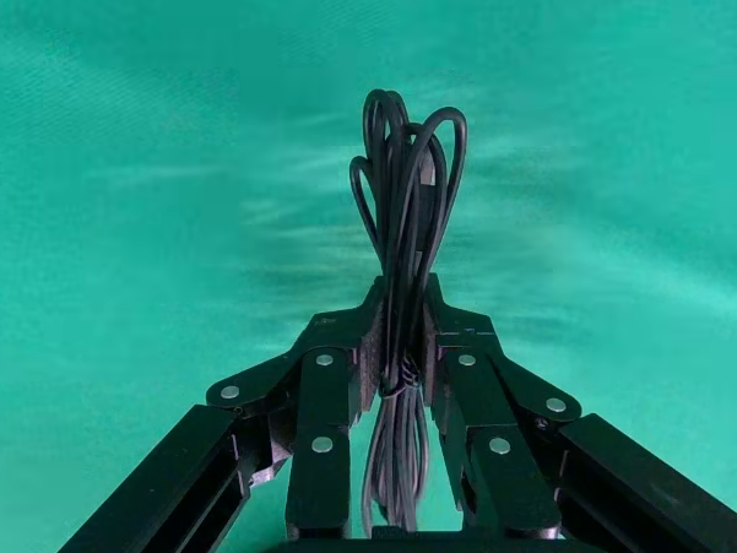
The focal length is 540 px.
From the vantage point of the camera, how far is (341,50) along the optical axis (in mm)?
182

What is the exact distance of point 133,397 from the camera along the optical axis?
0.191m

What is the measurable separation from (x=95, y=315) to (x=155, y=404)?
0.038 metres

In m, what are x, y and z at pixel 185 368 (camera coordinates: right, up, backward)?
(-0.066, -0.033, -0.193)

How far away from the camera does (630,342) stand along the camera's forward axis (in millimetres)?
219

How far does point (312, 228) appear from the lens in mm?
191

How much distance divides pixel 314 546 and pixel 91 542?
1.21 inches

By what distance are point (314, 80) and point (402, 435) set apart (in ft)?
0.392

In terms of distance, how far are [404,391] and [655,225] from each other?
13.4 cm

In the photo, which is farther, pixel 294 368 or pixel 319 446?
pixel 294 368

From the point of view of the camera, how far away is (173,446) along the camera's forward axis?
0.285 feet

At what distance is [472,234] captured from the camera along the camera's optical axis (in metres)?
0.201

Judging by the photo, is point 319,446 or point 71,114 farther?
point 71,114

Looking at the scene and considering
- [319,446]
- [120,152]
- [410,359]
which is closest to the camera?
[319,446]

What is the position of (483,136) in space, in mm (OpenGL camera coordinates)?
(42, 51, -195)

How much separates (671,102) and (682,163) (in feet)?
0.079

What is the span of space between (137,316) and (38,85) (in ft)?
0.264

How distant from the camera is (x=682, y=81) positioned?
0.202 metres

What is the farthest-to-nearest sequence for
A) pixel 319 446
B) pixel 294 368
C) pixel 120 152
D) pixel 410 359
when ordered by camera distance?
pixel 120 152 → pixel 410 359 → pixel 294 368 → pixel 319 446

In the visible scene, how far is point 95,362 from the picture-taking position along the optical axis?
7.38 inches

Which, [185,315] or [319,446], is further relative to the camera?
[185,315]

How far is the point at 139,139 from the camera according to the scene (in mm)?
178

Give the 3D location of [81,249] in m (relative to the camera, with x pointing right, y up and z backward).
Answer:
(-0.097, 0.009, -0.181)
